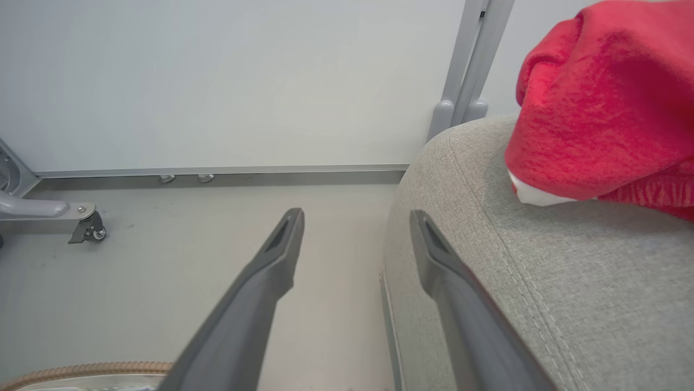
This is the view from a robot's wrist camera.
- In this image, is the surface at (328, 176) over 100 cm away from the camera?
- no
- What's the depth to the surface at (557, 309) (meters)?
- About 0.137 m.
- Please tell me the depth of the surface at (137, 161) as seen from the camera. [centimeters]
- That's 58.5 cm.
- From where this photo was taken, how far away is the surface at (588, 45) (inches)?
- It's roughly 4.7 in from the lens.
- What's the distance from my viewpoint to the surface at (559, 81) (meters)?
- About 0.126 m from the camera.
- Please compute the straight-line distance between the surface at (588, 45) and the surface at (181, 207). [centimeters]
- My estimate is 72.3 cm.
